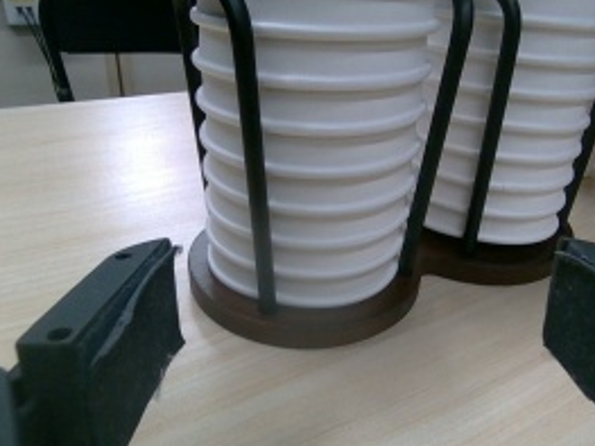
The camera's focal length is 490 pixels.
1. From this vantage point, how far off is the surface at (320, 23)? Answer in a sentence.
Relative to the camera, the surface at (320, 23) sits at a depth of 142mm.
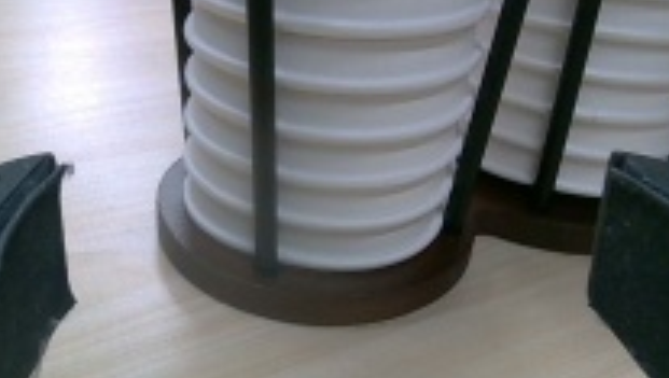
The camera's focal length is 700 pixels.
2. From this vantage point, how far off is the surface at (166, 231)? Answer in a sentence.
Relative to the camera, the surface at (166, 231) sits at a depth of 218mm.
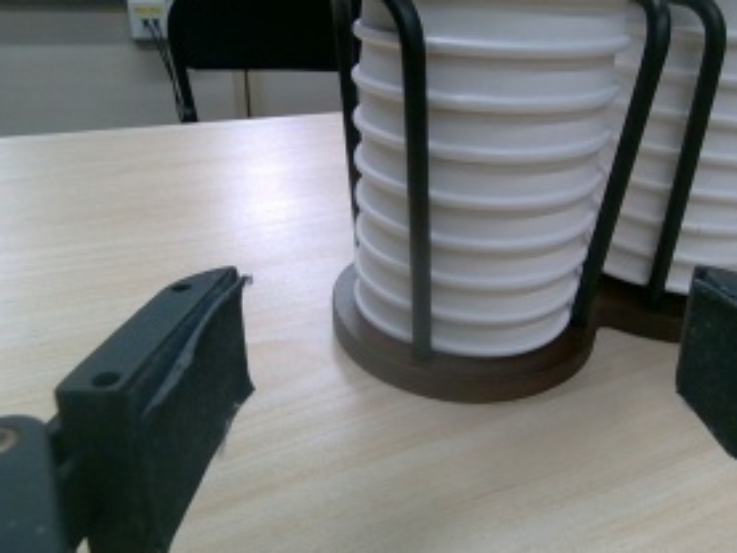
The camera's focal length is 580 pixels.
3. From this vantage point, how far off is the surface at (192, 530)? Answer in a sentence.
Relative to the camera, the surface at (192, 530) sits at a depth of 155mm.
